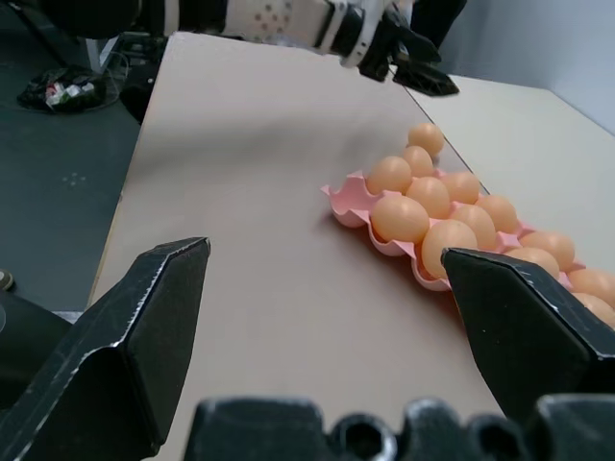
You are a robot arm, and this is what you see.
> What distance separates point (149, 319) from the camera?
6.3 centimeters
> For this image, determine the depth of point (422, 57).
39.9 centimeters
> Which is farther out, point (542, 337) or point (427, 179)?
Point (427, 179)
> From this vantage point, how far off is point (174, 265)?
7.6 centimeters
